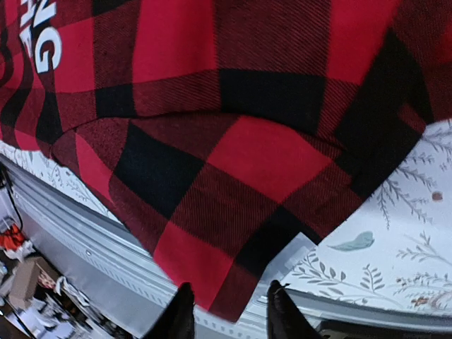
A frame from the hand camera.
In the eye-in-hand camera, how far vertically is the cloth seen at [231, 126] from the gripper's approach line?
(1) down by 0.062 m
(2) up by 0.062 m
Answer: (2)
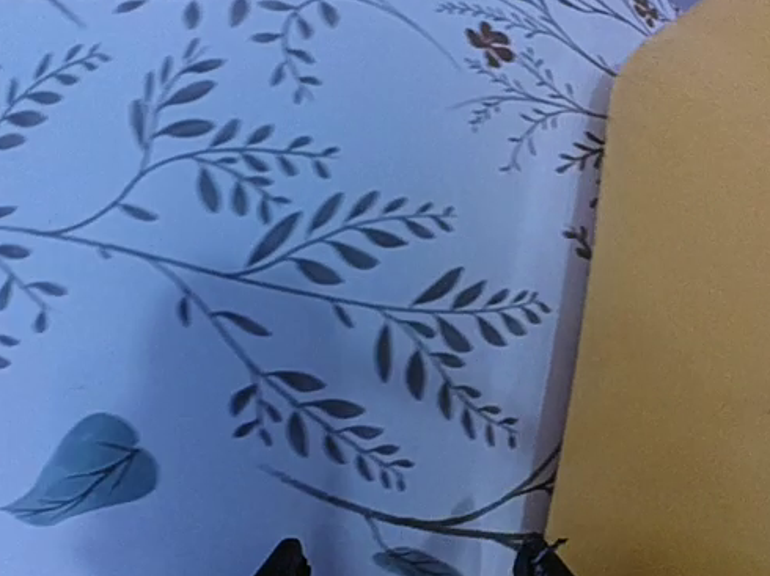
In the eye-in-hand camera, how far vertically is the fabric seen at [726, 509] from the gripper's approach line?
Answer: up by 0.018 m
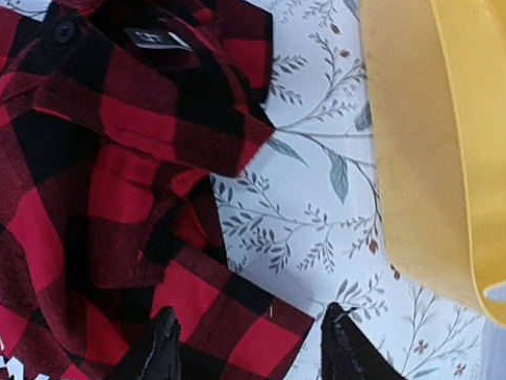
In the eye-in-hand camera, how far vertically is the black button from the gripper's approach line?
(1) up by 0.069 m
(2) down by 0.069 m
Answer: (1)
